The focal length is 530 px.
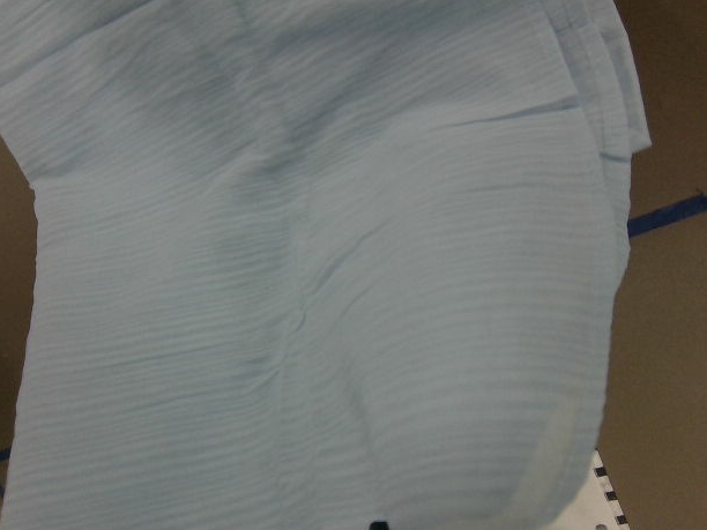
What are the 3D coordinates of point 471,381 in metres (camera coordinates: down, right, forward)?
(0.045, 0.046, 0.207)

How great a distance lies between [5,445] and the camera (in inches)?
18.34

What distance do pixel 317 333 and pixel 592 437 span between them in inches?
5.20

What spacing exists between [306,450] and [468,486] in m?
0.086

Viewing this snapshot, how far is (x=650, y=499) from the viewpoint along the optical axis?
329 millimetres

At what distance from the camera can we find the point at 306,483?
24.3 centimetres

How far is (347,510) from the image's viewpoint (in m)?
0.225

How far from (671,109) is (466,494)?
0.214 metres

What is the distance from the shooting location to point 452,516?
0.617 ft

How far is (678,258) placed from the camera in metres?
0.288

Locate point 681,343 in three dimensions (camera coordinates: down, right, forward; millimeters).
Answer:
(44, 185, 300)

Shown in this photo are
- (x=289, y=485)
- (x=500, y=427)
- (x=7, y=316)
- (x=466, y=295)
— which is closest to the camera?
(x=500, y=427)

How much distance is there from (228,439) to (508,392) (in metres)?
0.140

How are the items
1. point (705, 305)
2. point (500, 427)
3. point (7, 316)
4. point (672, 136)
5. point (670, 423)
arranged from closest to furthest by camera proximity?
point (500, 427), point (672, 136), point (705, 305), point (670, 423), point (7, 316)

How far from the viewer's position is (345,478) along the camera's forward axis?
0.751ft

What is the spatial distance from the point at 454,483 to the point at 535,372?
0.053 meters

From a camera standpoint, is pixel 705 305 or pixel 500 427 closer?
pixel 500 427

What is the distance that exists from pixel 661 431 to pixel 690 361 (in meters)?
0.047

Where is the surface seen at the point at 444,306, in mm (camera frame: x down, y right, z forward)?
(17, 38, 223)

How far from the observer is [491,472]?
0.191 metres

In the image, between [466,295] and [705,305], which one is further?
[705,305]

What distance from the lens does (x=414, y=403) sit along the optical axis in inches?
8.28

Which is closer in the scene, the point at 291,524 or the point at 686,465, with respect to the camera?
the point at 291,524
